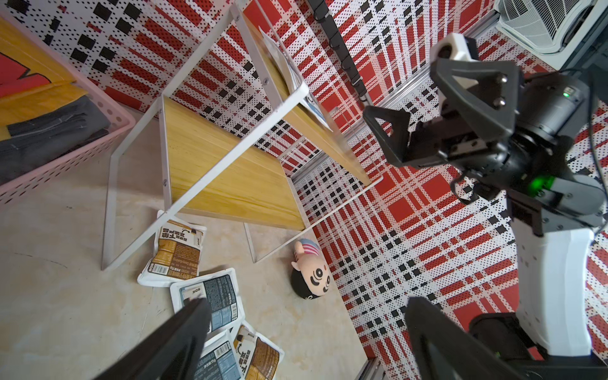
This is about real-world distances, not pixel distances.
Going straight from point column 503, row 78 to point column 145, row 328 covers 19 inches.
Of point column 503, row 78 and point column 239, row 57, the more distant from the viewpoint is point column 239, row 57.
From the viewpoint of this photo, point column 183, row 308 is 3 inches away.
Of point column 504, row 173 and point column 263, row 199, the more distant from the viewpoint is point column 263, row 199.
Comparing point column 145, row 328 with point column 59, row 23, the nearer to the camera is point column 145, row 328.
